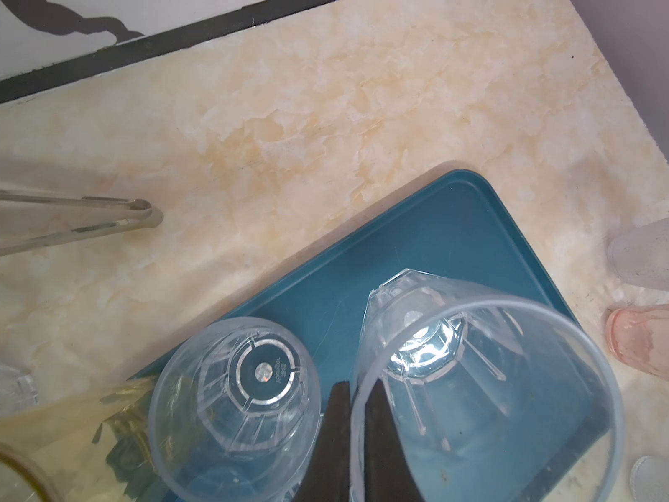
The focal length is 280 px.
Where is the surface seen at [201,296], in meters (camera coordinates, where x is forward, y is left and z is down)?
(0.245, 0.110, 0.035)

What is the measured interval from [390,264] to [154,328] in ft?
0.666

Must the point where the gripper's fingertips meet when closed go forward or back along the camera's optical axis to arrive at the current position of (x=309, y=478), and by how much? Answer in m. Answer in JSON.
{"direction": "back", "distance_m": 0.035}

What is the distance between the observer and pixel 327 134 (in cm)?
27.5

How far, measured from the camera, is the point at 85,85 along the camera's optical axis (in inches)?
10.21

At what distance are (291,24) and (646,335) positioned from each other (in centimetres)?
44.2

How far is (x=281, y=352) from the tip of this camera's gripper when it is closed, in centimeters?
15.4

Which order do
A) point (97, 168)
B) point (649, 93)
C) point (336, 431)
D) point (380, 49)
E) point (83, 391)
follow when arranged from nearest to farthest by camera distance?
point (336, 431) → point (83, 391) → point (97, 168) → point (380, 49) → point (649, 93)

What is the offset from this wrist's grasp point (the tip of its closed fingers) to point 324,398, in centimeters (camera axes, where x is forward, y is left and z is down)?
(14.3, 1.3, 6.6)

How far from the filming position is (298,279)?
0.249 meters

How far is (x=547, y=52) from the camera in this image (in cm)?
31.6

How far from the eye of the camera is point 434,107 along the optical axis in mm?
290

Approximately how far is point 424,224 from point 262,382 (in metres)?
0.193

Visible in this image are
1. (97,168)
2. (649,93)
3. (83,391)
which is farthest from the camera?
(649,93)

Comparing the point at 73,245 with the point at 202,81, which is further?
the point at 202,81

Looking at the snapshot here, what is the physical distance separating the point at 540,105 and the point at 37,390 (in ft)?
1.734

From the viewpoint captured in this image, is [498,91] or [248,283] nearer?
[248,283]

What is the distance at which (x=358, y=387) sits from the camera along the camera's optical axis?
8.8cm

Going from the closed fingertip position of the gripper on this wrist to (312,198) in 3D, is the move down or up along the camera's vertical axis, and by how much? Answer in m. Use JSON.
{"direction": "up", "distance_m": 0.093}

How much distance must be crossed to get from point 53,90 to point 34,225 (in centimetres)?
11.3

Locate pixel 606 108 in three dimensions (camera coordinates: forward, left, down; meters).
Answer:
(0.314, -0.334, -0.163)

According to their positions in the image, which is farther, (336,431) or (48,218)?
(48,218)

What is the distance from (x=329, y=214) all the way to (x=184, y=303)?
0.141 m

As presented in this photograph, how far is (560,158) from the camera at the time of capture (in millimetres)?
298

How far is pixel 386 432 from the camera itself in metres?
0.071

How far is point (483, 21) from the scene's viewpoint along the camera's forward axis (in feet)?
1.024

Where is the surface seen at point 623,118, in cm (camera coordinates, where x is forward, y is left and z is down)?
(31.5, -35.7, -15.3)
